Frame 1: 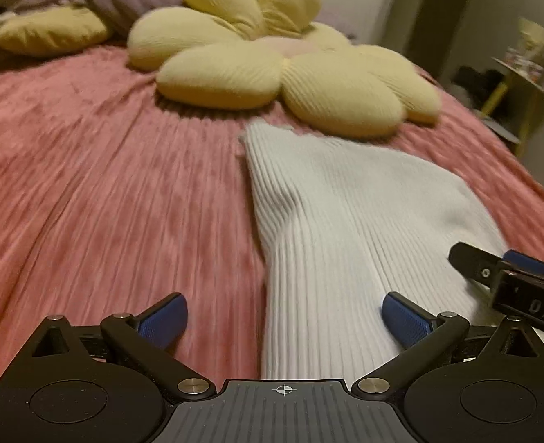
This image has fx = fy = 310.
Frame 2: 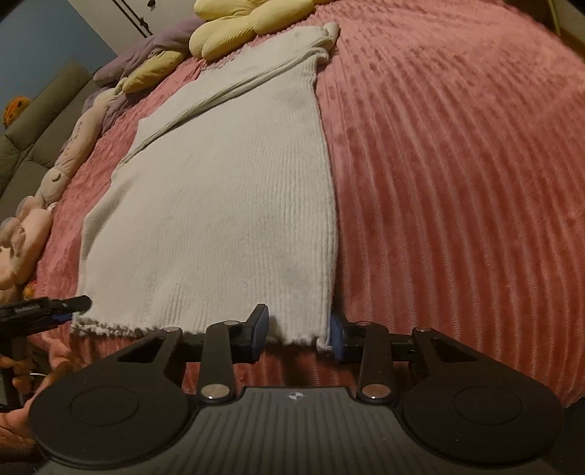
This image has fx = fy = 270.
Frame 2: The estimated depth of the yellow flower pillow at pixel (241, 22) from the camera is 0.524 meters.
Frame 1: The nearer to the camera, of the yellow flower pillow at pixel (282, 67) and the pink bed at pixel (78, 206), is the pink bed.
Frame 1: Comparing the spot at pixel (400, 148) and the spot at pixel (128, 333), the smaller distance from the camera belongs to the spot at pixel (128, 333).
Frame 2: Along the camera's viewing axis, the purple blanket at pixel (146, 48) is 0.906 meters out.
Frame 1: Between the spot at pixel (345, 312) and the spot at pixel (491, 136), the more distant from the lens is the spot at pixel (491, 136).
